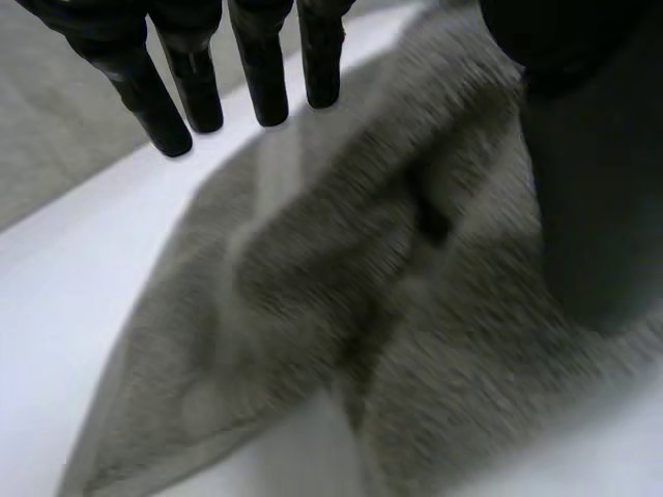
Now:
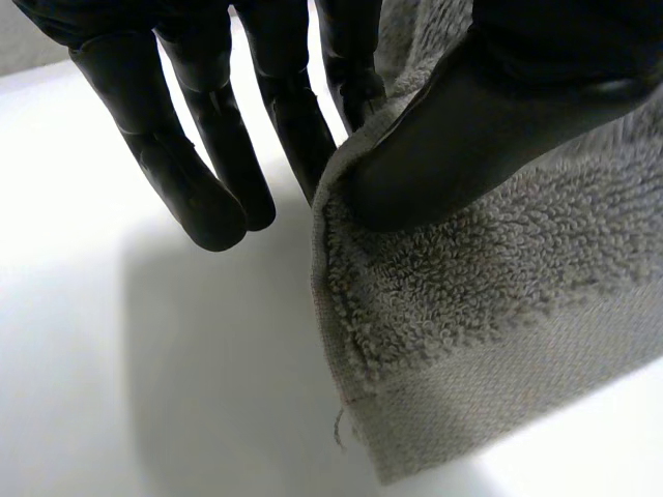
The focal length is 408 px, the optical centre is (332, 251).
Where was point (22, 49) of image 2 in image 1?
out of view
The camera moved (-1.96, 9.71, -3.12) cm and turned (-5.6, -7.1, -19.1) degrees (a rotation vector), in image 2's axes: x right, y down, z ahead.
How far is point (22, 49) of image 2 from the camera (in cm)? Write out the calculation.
Same point in image 1: out of view, so can't triangulate
Depth ≈ 53.7 cm
